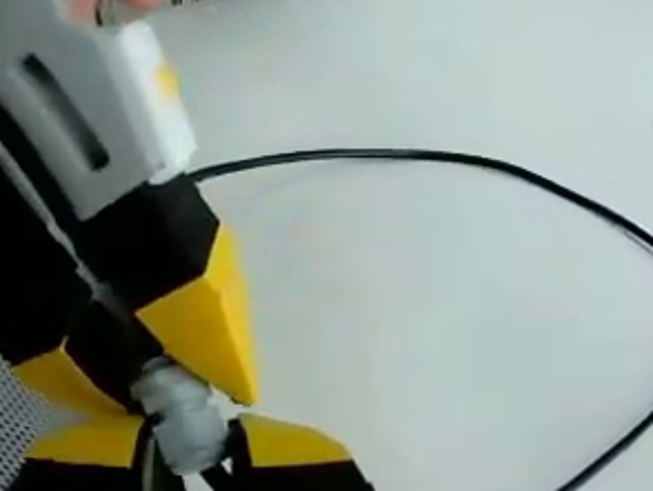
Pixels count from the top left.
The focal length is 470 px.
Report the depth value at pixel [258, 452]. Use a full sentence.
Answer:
Seen from the camera, pixel [258, 452] lies at a depth of 9.8 cm.
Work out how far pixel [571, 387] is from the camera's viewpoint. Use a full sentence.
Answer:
Pixel [571, 387] is at a depth of 22.4 cm.
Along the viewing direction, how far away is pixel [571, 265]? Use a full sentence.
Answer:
The camera is separated from pixel [571, 265] by 27.3 cm.
